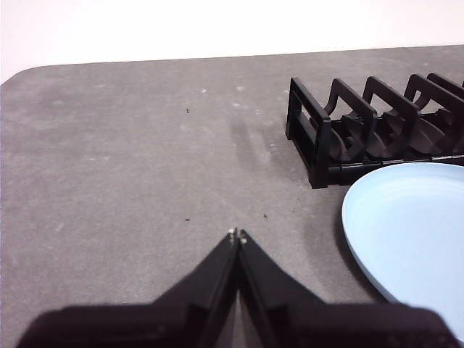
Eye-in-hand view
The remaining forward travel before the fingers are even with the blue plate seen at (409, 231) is 5.5 in.
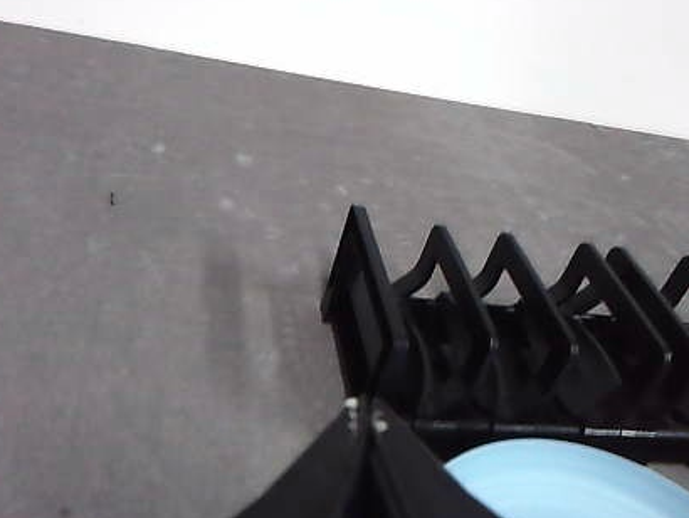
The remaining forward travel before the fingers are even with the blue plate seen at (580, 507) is 8.3 in.
